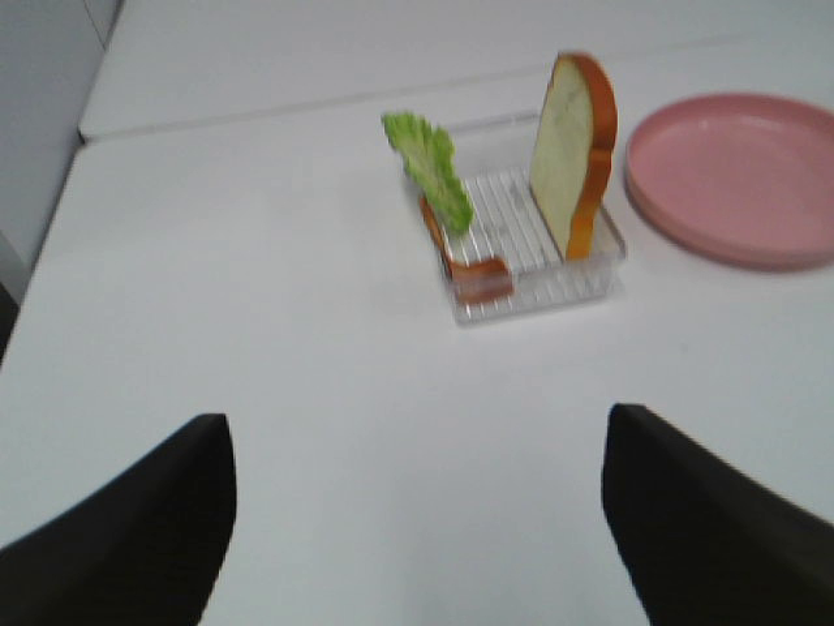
Give the two-axis move, ignoring depth, that centers the gripper on the bread. Give it in meters.
0.124 meters to the right and 0.015 meters up.
Along the approach vector, what's the offset from the TCP to the bread? Give it in meters.
Roughly 0.375 meters.
